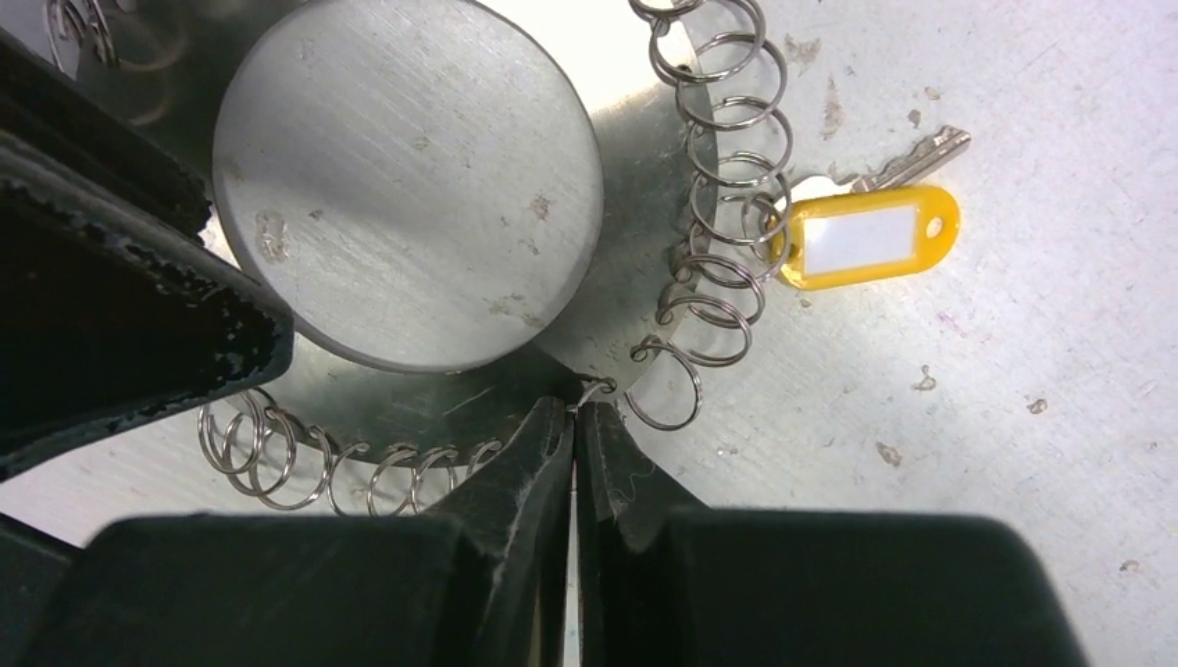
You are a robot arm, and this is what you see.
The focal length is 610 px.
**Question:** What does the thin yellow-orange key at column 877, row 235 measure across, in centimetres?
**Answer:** approx. 2.2cm

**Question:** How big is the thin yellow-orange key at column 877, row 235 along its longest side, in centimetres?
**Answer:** approx. 4.8cm

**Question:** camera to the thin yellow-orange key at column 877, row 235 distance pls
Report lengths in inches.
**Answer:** approx. 5.8in

